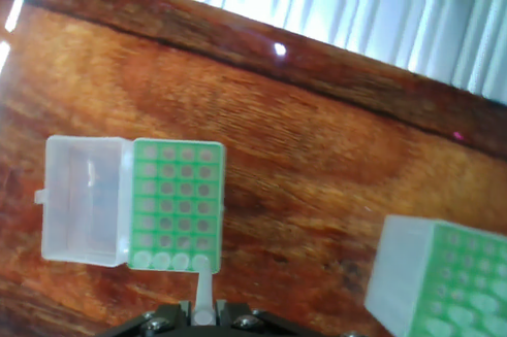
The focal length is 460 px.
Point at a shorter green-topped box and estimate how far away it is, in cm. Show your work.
Pixel: (179, 165)
Edges: (173, 270), (180, 140)
Apparent size = √((180 - 173)² + (270 - 140)²) = 130 px
Physical size ≈ 12.2 cm
Depth = focal length × physical size / apparent size = 460 × 12.2 / 130 = 43.2 cm
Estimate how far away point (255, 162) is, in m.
0.579
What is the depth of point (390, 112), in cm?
58.3
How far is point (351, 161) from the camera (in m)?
0.582
